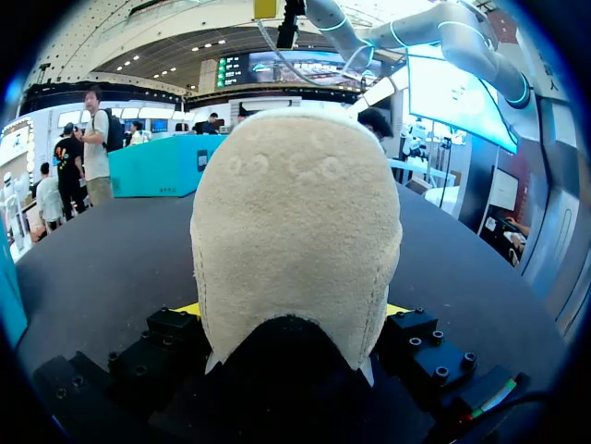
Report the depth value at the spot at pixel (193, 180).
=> Approximately 42.1 centimeters.
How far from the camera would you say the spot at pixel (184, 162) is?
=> Approximately 37.1 centimeters.
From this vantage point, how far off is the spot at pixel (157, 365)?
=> Approximately 3.7 centimeters.
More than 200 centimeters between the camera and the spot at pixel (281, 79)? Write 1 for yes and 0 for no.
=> 1
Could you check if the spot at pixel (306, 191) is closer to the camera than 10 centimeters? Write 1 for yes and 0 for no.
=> 1
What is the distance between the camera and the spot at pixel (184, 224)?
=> Approximately 26.3 centimeters.
